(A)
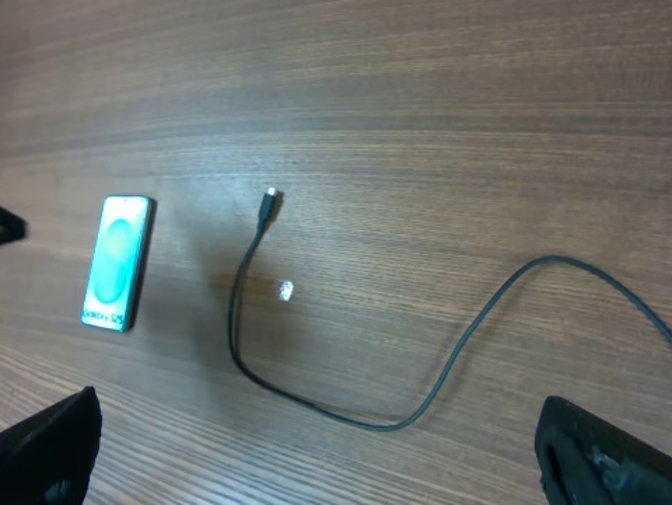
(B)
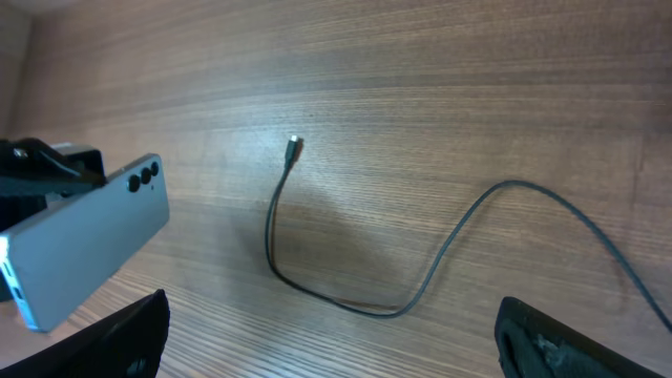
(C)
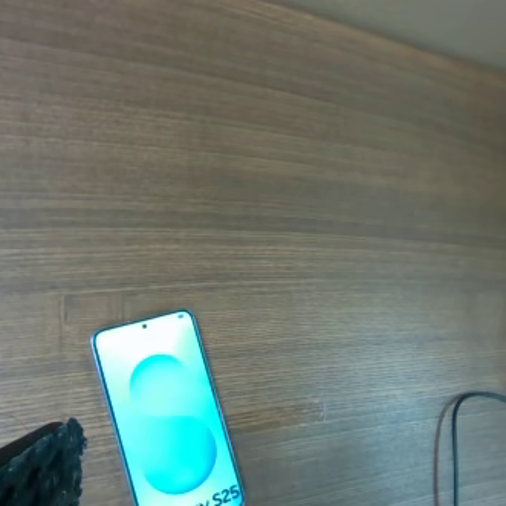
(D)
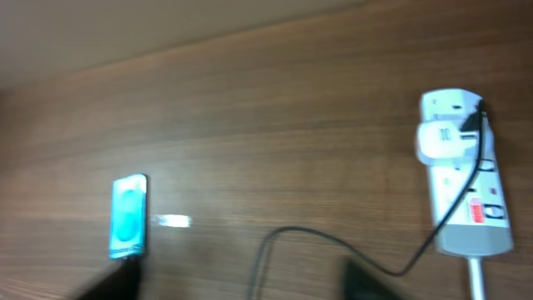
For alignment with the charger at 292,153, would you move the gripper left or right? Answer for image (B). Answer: left
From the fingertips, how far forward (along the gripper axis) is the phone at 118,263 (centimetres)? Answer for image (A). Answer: 36.0
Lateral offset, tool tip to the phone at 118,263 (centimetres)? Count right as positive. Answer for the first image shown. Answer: -21.6
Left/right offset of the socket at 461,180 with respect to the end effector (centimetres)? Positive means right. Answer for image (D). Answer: 25.0
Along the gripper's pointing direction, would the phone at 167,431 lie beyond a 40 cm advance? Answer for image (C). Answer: No.
